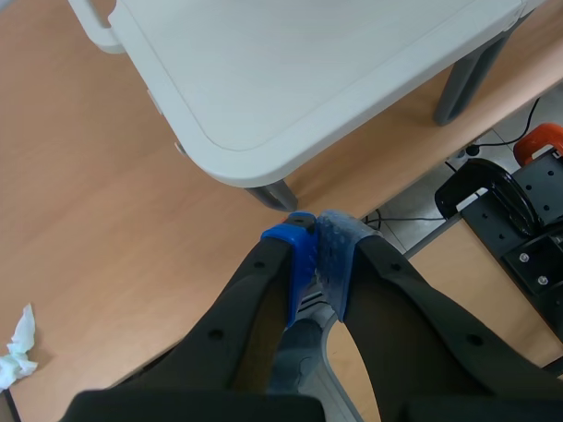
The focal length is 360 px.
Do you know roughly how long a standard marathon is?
About 42 kilometres
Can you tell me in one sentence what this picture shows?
It shows my gripper above a wooden surface, next to a white tray-like top with grey legs.
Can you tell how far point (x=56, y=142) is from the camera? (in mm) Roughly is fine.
Approximately 603 mm.
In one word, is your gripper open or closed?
Closed
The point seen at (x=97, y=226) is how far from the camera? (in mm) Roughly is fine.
Approximately 560 mm.
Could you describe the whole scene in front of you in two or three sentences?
A white, round-cornered top with grey legs stands on a light wooden surface, and a small crumpled pale item lies off to the left. My gripper's dark fingers with blue tips reach in from the bottom. On the right there is a black piece of equipment with an orange-red part, and cables run across a tiled floor below.
